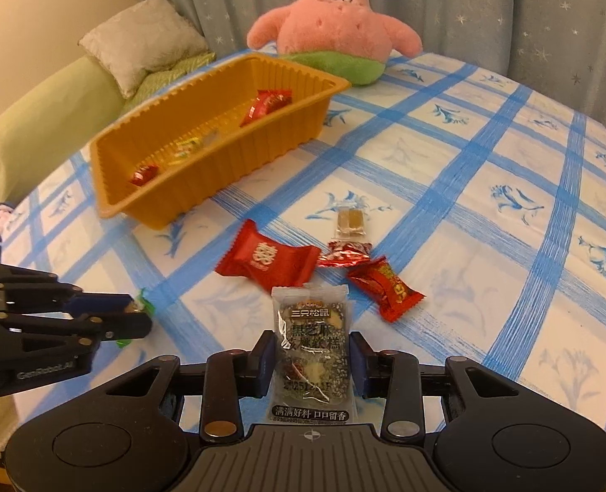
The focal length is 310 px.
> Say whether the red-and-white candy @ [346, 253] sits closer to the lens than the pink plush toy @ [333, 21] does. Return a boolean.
True
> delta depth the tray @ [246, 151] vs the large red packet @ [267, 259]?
6.9 cm.
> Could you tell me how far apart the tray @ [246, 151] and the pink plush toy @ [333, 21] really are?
22.4 cm.
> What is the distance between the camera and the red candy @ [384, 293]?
19.9 cm.
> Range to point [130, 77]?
92.8 cm.
